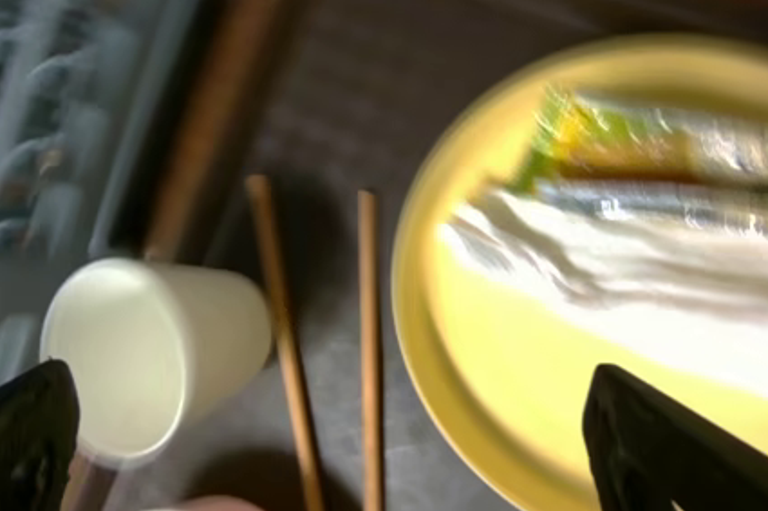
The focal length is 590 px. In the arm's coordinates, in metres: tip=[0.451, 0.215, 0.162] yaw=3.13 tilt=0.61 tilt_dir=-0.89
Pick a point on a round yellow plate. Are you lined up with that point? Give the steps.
Round yellow plate: pixel (499, 362)
Where the gripper would land, going straight down: (487, 291)
Offset right in the picture ≈ 0.004 m
Offset up in the picture ≈ -0.030 m
Picture right, in the arm's axes = (cos(yaw), sin(yaw)) = (cos(3.13), sin(3.13)) = (-1.000, 0.012)
Picture up, in the arm's axes = (-sin(yaw), cos(yaw)) = (-0.012, -1.000)
Move = offset right × picture right + offset up × picture up = 0.004 × (-1.000, 0.012) + (-0.030) × (-0.012, -1.000) = (-0.004, 0.030) m
New position = tip + move = (0.451, 0.215) + (-0.004, 0.030) = (0.447, 0.245) m
Distance to move = √((-0.004)² + 0.030²) = 0.030 m
Lined up (within 0.02 m)? 0.030 ≥ 0.02, so no
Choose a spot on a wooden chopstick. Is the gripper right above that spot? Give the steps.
Wooden chopstick: pixel (259, 186)
Where the gripper would land, going straight down: (487, 291)
Offset right in the picture ≈ -0.113 m
Offset up in the picture ≈ 0.047 m
Picture right, in the arm's axes = (cos(yaw), sin(yaw)) = (cos(3.13), sin(3.13)) = (-1.000, 0.012)
Picture up, in the arm's axes = (-sin(yaw), cos(yaw)) = (-0.012, -1.000)
Move = offset right × picture right + offset up × picture up = -0.113 × (-1.000, 0.012) + 0.047 × (-0.012, -1.000) = (0.112, -0.048) m
New position = tip + move = (0.451, 0.215) + (0.112, -0.048) = (0.563, 0.167) m
Distance to move = √(0.112² + (-0.048)²) = 0.122 m
Lined up (within 0.02 m)? 0.122 ≥ 0.02, so no
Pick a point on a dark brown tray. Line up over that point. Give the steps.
Dark brown tray: pixel (423, 11)
Where the gripper would land, going straight down: (487, 291)
Offset right in the picture ≈ -0.028 m
Offset up in the picture ≈ 0.126 m
Picture right, in the arm's axes = (cos(yaw), sin(yaw)) = (cos(3.13), sin(3.13)) = (-1.000, 0.012)
Picture up, in the arm's axes = (-sin(yaw), cos(yaw)) = (-0.012, -1.000)
Move = offset right × picture right + offset up × picture up = -0.028 × (-1.000, 0.012) + 0.126 × (-0.012, -1.000) = (0.026, -0.126) m
New position = tip + move = (0.451, 0.215) + (0.026, -0.126) = (0.477, 0.089) m
Distance to move = √(0.026² + (-0.126)²) = 0.129 m
Lined up already (within 0.02 m)? 0.129 ≥ 0.02, so no
